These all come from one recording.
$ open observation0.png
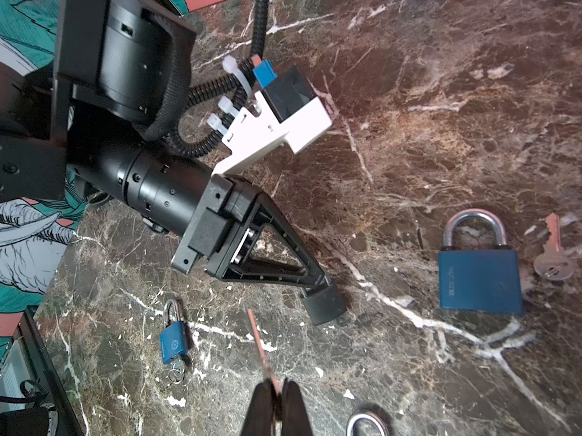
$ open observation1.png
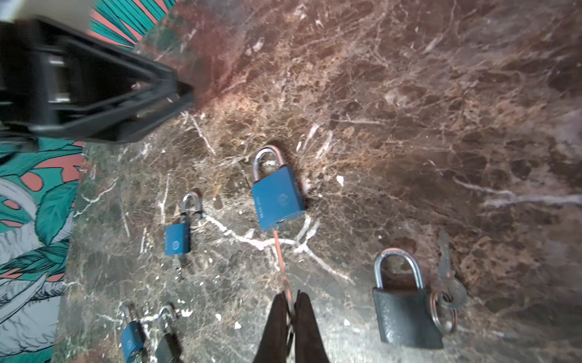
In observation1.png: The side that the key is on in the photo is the right.
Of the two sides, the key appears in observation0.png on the right.
